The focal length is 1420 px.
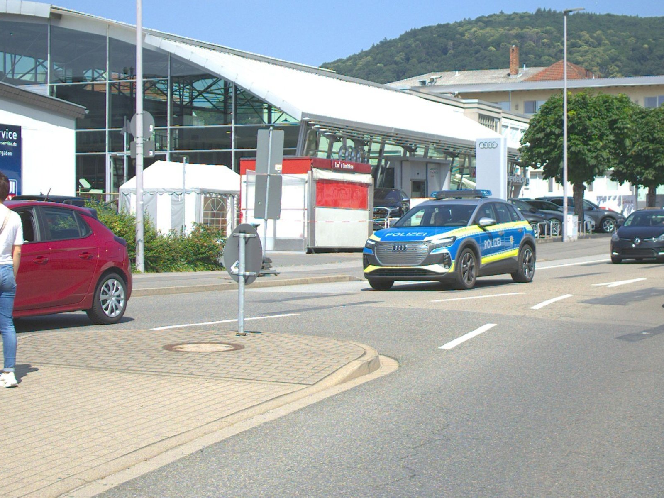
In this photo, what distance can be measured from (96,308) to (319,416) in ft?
21.0

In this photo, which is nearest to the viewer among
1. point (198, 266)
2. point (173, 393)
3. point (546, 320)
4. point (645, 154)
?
point (173, 393)

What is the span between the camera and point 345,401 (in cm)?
1086

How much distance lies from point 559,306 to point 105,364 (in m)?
10.0

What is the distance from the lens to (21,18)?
201 feet

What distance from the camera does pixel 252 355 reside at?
12.7 metres

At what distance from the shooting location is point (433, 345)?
48.7ft

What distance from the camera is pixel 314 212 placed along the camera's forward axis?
41.6 m

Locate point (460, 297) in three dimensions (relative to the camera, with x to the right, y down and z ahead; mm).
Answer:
(2027, 755, 22442)

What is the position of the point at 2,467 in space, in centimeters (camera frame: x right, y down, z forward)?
(-189, 124, 816)

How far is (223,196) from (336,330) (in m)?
29.1

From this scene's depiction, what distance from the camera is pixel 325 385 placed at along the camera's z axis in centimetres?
1150

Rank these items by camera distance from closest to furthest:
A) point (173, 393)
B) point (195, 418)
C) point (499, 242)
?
point (195, 418), point (173, 393), point (499, 242)

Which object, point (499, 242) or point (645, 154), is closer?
point (499, 242)

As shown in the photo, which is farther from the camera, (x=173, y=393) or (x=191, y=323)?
(x=191, y=323)

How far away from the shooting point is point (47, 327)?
16.0 metres

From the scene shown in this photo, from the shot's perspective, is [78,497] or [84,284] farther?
[84,284]

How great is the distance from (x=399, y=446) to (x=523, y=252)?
17165 millimetres

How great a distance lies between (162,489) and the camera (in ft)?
25.4

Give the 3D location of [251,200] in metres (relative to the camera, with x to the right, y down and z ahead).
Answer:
(-2.41, -1.44, 42.42)

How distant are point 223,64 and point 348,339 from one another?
1632 inches

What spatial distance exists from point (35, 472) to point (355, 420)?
2.72 m

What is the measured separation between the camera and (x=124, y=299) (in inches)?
649
